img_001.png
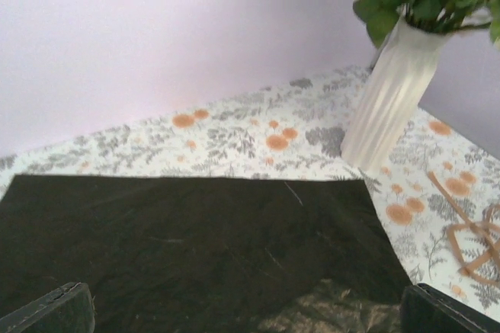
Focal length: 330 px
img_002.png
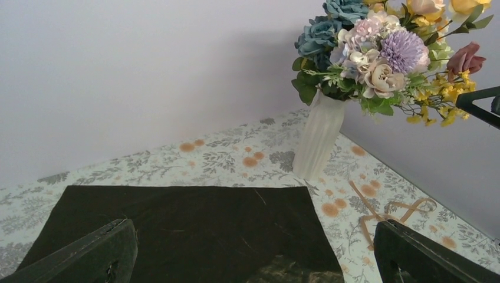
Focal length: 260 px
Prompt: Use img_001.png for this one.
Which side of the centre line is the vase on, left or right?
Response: right

